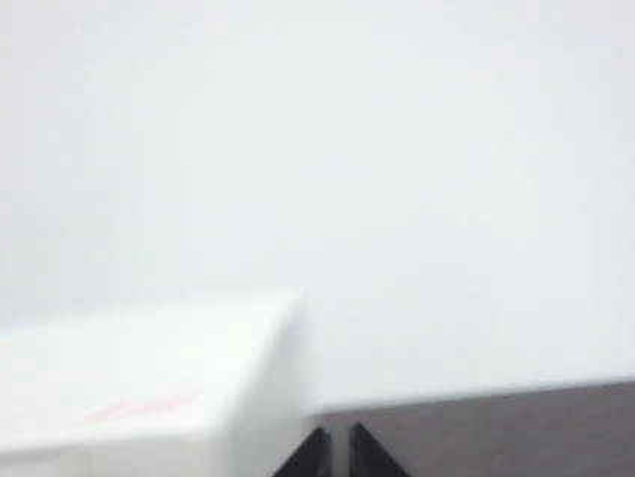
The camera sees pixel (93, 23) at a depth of 72.0 centimeters.
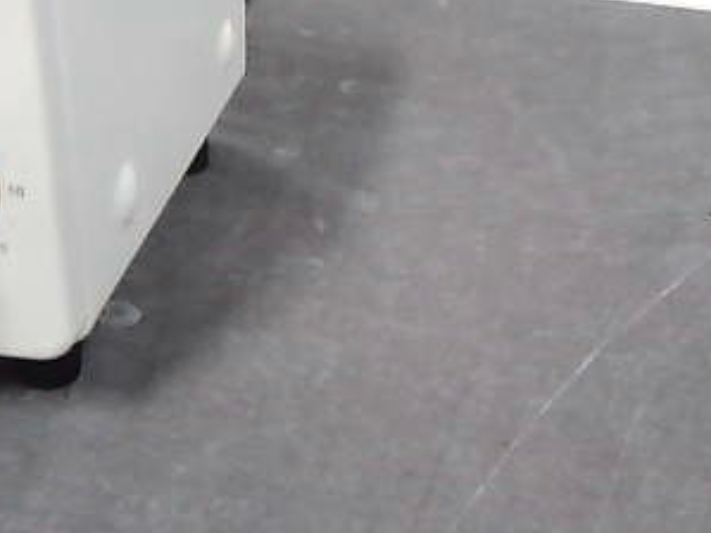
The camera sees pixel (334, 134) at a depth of 49.1 centimeters.
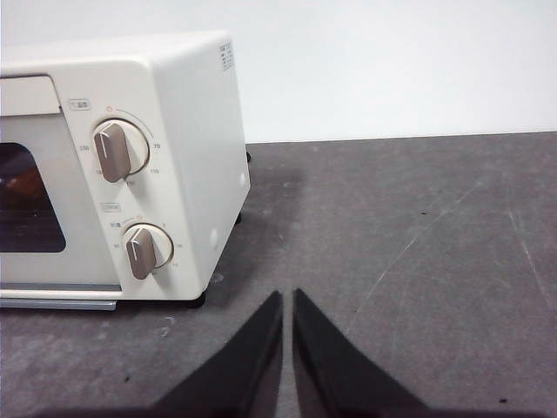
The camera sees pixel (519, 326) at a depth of 29.6 centimeters.
